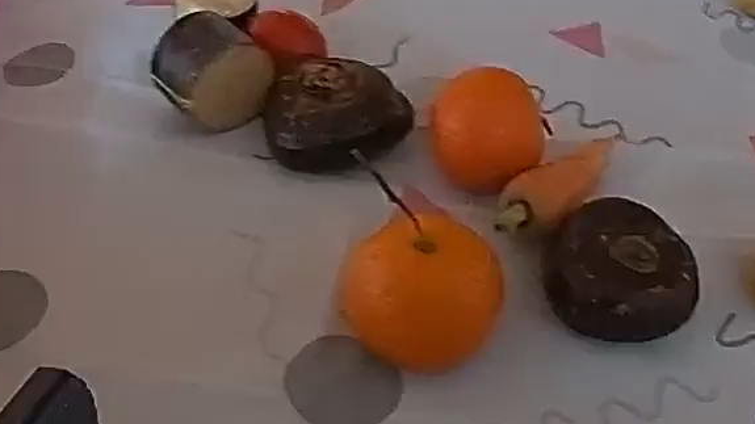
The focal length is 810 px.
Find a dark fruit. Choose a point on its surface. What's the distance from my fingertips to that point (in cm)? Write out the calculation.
Where the fingertips would meet: pixel (431, 355), depth ≈ 12.9 cm
Dark fruit: pixel (623, 275), depth ≈ 20.1 cm
Forward = object depth - fingertip depth = 20.1 - 12.9 = 7.2 cm
Right of the fingertips ≈ 5.0 cm
Down from the fingertips ≈ 0.0 cm
Straight-line distance = sqrt(forward^2 + right^2 + down^2) = sqrt(7.2^2 + 5.0^2 + 0.0^2) = 8.8 cm
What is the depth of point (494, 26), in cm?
32.3
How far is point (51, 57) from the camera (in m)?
0.288
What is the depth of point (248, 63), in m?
0.255
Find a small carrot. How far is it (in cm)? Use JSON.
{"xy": [549, 192], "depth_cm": 22.4}
